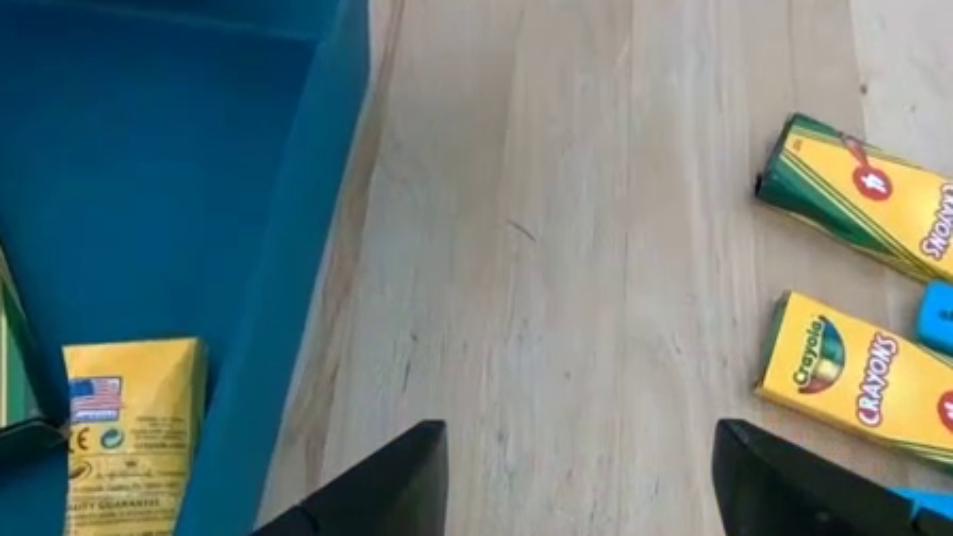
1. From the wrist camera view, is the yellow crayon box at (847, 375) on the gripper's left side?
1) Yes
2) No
2)
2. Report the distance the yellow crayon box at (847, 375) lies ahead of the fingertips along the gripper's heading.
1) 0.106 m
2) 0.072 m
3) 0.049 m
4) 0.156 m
1)
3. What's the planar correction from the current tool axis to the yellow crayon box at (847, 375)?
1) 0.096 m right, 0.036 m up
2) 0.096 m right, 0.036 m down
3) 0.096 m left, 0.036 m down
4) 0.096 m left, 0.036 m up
2)
